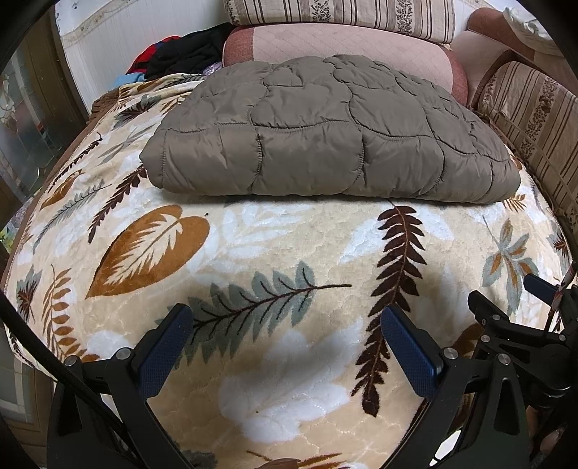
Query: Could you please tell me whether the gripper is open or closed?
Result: The gripper is open, with its jaws spread apart.
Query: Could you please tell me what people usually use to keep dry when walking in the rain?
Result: An umbrella or a raincoat
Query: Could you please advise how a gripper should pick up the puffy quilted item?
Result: Pinch a fold of the soft fabric gently and lift it slowly so it doesn't snag or slip.
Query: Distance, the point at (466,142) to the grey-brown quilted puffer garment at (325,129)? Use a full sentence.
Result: The 3D distance between the point at (466,142) and the grey-brown quilted puffer garment at (325,129) comes to 194 millimetres.
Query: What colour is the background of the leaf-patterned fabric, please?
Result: Cream or light beige
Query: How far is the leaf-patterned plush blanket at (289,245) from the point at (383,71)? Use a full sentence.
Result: The leaf-patterned plush blanket at (289,245) and the point at (383,71) are 298 millimetres apart.
